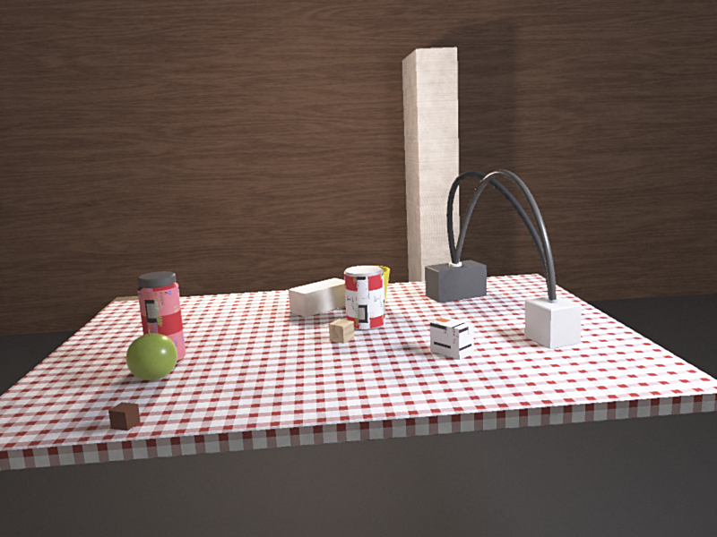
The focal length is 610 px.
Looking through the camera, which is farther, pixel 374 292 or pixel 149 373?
pixel 374 292

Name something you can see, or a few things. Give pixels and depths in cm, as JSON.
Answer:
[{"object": "cube", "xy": [341, 331], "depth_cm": 106.5}, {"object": "box", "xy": [317, 297], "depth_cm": 124.9}, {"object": "can", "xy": [365, 297], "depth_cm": 111.6}, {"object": "jar", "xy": [161, 308], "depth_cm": 97.9}]

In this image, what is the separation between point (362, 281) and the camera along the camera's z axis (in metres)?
1.11

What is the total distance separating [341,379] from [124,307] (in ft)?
2.28

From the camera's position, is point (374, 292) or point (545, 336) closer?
point (545, 336)

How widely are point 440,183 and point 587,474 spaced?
1.39 meters

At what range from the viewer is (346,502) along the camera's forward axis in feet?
5.39

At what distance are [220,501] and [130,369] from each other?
89.8 centimetres

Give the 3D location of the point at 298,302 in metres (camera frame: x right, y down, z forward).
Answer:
(-0.125, 0.069, 1.247)

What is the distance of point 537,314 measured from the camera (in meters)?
1.01

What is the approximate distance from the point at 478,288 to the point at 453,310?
11.1 cm

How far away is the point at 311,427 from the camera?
775mm

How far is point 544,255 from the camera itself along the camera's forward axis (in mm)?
1019

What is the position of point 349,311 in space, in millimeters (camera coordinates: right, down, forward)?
(-16, 82, 1137)

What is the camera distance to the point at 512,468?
176.7 cm

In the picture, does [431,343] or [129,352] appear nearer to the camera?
[129,352]

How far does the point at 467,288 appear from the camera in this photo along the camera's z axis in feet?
4.29

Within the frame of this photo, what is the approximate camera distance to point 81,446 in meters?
0.76
